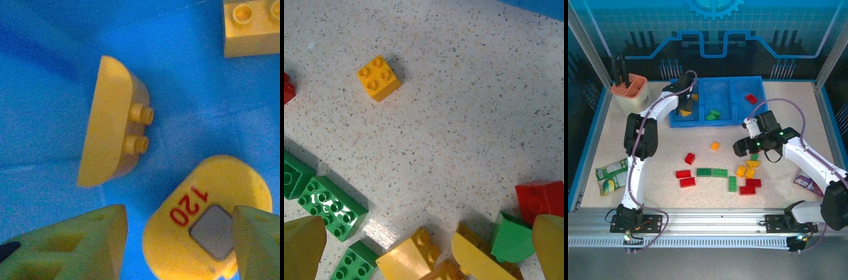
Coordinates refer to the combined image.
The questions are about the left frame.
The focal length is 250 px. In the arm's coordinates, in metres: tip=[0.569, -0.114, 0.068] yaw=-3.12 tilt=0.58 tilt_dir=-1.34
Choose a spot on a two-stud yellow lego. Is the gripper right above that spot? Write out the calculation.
Two-stud yellow lego: pixel (259, 21)
Spot straight below the gripper: (182, 210)
Gap right in the image ≈ 0.035 m
Gap up in the image ≈ 0.085 m
Image right, in the arm's axes = (cos(yaw), sin(yaw)) = (cos(-3.12), sin(-3.12)) = (-1.000, -0.022)
Image up, in the arm's axes = (-sin(yaw), cos(yaw)) = (0.022, -1.000)
Move = gap right × image right + gap up × image up = 0.035 × (-1.000, -0.022) + 0.085 × (0.022, -1.000) = (-0.033, -0.086) m
Target = tip + move = (0.569, -0.114) + (-0.033, -0.086) = (0.536, -0.200) m
Length of the move = √((-0.033)² + (-0.086)²) = 0.092 m
Lined up (within 0.02 m)? 0.092 ≥ 0.02, so no
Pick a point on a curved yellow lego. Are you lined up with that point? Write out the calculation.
Curved yellow lego: pixel (109, 126)
Spot straight below the gripper: (182, 210)
Gap right in the image ≈ -0.035 m
Gap up in the image ≈ 0.038 m
Image right, in the arm's axes = (cos(yaw), sin(yaw)) = (cos(-3.12), sin(-3.12)) = (-1.000, -0.022)
Image up, in the arm's axes = (-sin(yaw), cos(yaw)) = (0.022, -1.000)
Move = gap right × image right + gap up × image up = -0.035 × (-1.000, -0.022) + 0.038 × (0.022, -1.000) = (0.036, -0.037) m
Target = tip + move = (0.569, -0.114) + (0.036, -0.037) = (0.605, -0.151) m
Length of the move = √(0.036² + (-0.037)²) = 0.052 m
Lined up (within 0.02 m)? 0.052 ≥ 0.02, so no
